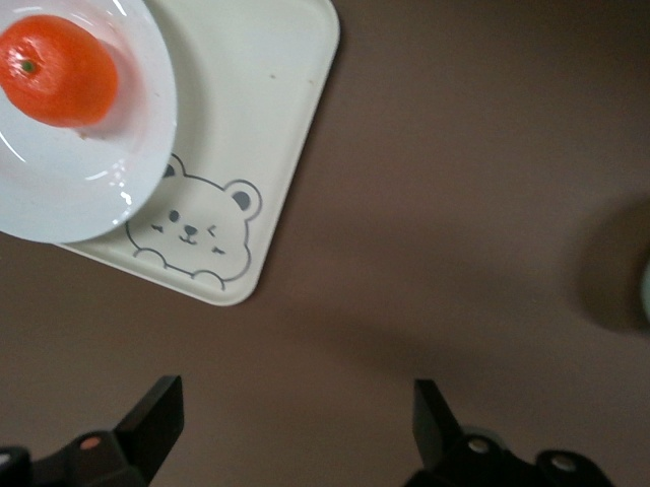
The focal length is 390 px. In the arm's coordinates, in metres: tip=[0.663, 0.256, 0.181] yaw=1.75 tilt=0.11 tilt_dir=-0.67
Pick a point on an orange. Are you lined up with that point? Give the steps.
Orange: at (57, 71)
Spot straight below the gripper: (331, 273)
Error right in the picture: about -0.181 m
Error up in the picture: about 0.157 m
Picture right, in the arm's axes = (cos(yaw), sin(yaw)) = (cos(1.75), sin(1.75)) = (-0.178, 0.984)
Picture up, in the arm's axes = (-sin(yaw), cos(yaw)) = (-0.984, -0.178)
Move = error right * picture right + error up * picture up = -0.181 * (-0.178, 0.984) + 0.157 * (-0.984, -0.178) = (-0.122, -0.206) m
Goal = tip + move = (0.663, 0.256) + (-0.122, -0.206) = (0.541, 0.050) m
Distance to move = sqrt((-0.122)^2 + (-0.206)^2) = 0.239 m
Lined up (within 0.02 m)? 0.239 >= 0.02, so no
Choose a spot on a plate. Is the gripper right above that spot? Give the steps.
Plate: at (73, 183)
Spot straight below the gripper: (331, 273)
Error right in the picture: about -0.224 m
Error up in the picture: about 0.079 m
Picture right, in the arm's axes = (cos(yaw), sin(yaw)) = (cos(1.75), sin(1.75)) = (-0.178, 0.984)
Picture up, in the arm's axes = (-sin(yaw), cos(yaw)) = (-0.984, -0.178)
Move = error right * picture right + error up * picture up = -0.224 * (-0.178, 0.984) + 0.079 * (-0.984, -0.178) = (-0.038, -0.234) m
Goal = tip + move = (0.663, 0.256) + (-0.038, -0.234) = (0.625, 0.022) m
Distance to move = sqrt((-0.038)^2 + (-0.234)^2) = 0.237 m
Lined up (within 0.02 m)? 0.237 >= 0.02, so no
